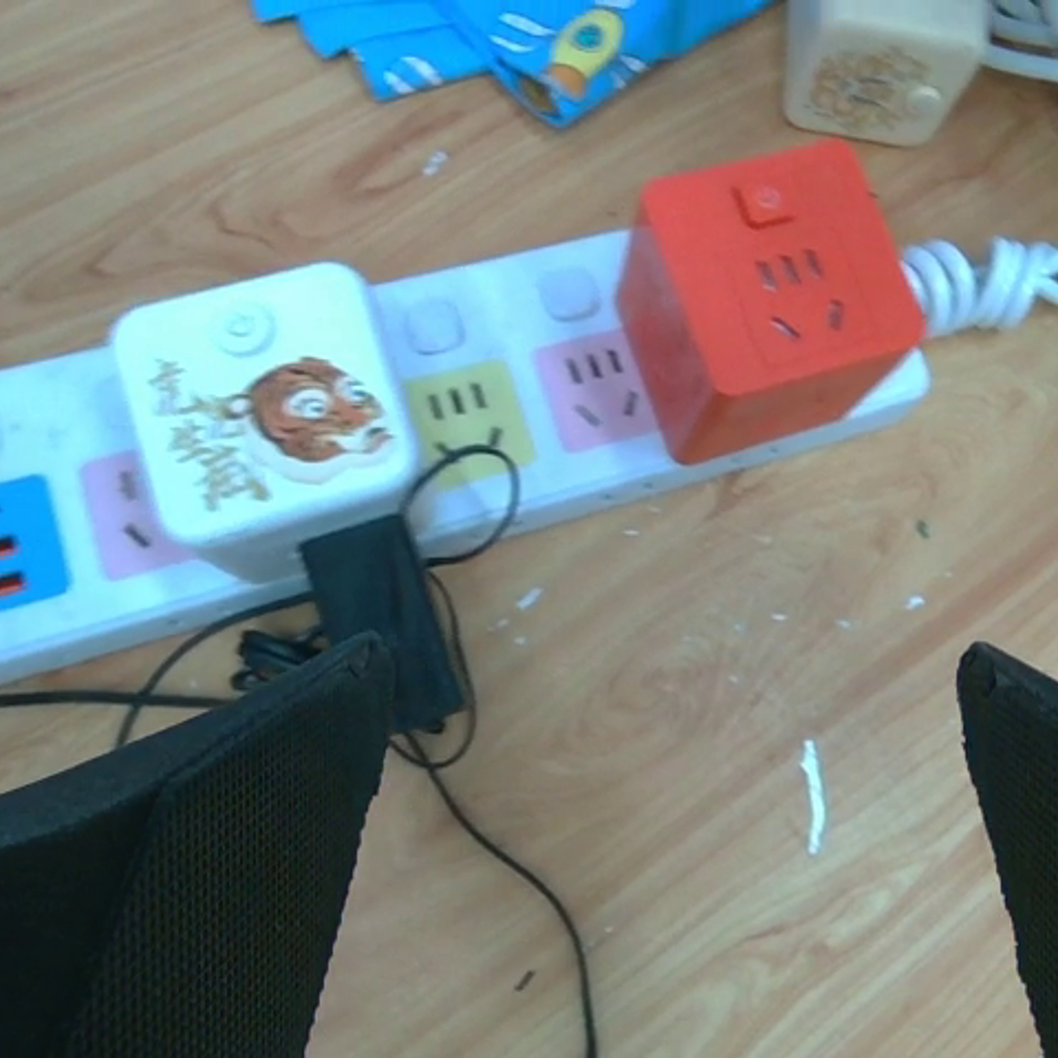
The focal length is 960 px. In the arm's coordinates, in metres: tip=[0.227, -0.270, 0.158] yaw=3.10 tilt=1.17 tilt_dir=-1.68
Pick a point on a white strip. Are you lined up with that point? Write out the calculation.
White strip: at (810, 759)
Where the gripper would land, going straight down: (596, 735)
Offset right in the picture ≈ 0.067 m
Offset up in the picture ≈ -0.005 m
Picture right, in the arm's axes = (cos(yaw), sin(yaw)) = (cos(3.10), sin(3.10)) = (-0.999, 0.042)
Picture up, in the arm's axes = (-sin(yaw), cos(yaw)) = (-0.042, -0.999)
Move = offset right · picture right + offset up · picture up = 0.067 · (-0.999, 0.042) + (-0.005) · (-0.042, -0.999) = (-0.067, 0.008) m
New position = tip + move = (0.227, -0.270) + (-0.067, 0.008) = (0.160, -0.262) m
Distance to move = √((-0.067)² + 0.008²) = 0.067 m
Lined up (within 0.02 m)? 0.067 ≥ 0.02, so no
